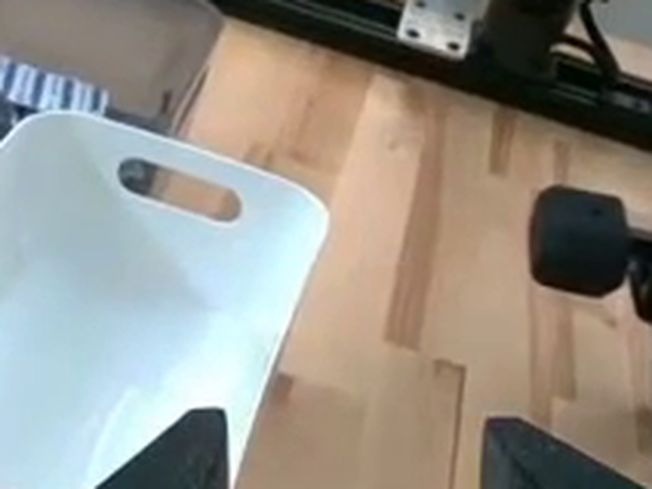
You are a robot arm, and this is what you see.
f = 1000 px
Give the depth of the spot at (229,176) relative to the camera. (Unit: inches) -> About 17.1in
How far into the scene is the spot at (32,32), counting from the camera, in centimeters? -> About 57.5cm
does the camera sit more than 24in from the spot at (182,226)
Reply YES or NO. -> NO
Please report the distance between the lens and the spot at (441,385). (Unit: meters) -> About 0.476m
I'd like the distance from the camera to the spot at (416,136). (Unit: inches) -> About 25.6in
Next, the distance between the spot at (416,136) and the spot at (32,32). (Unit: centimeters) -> About 24.6cm
